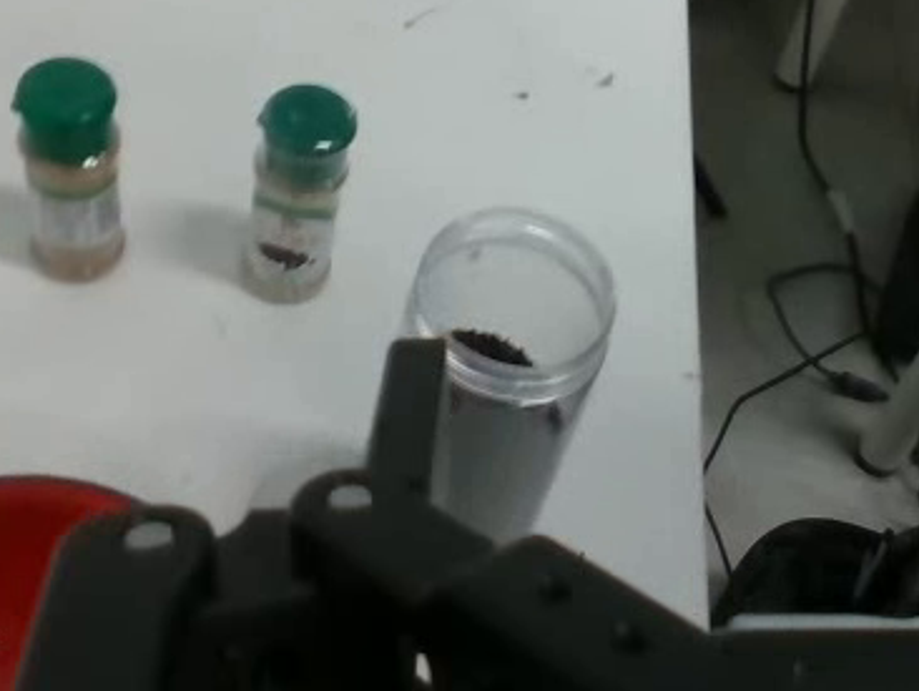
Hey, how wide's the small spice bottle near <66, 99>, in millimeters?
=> roughly 33 mm
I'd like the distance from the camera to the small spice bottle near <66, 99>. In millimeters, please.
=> roughly 571 mm
